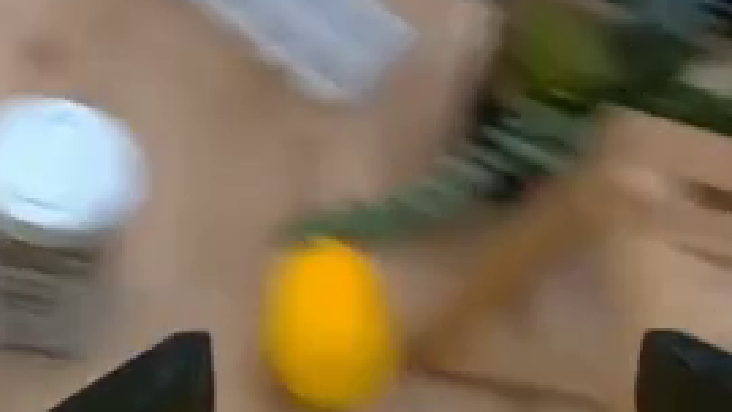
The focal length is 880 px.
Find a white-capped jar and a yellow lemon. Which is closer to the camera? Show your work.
White-capped jar: at (55, 158), depth ≈ 24.9 cm
Yellow lemon: at (326, 307), depth ≈ 32.4 cm
Depths: 24.9 < 32.4
Closer to the camera: white-capped jar
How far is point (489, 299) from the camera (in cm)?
29.4
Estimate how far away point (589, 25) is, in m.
0.391
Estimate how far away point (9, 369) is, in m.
0.321
